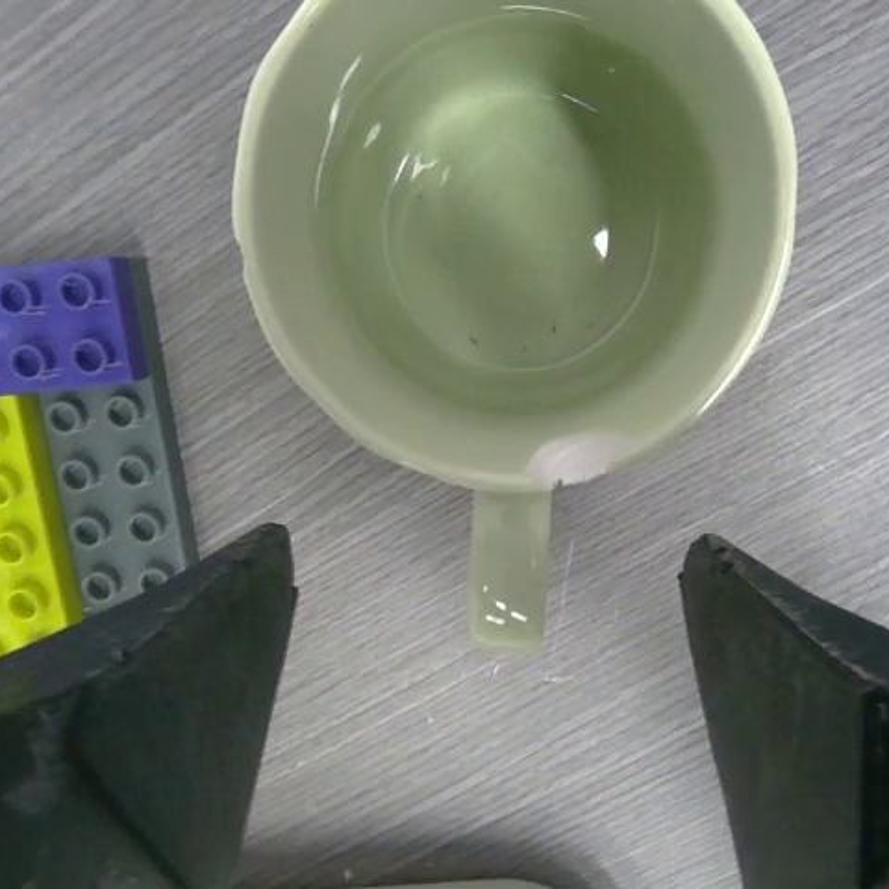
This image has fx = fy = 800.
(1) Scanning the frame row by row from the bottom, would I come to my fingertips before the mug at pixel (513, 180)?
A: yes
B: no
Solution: A: yes
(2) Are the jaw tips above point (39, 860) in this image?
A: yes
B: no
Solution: A: yes
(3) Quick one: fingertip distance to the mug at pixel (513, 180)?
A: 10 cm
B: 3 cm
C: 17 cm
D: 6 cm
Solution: A: 10 cm
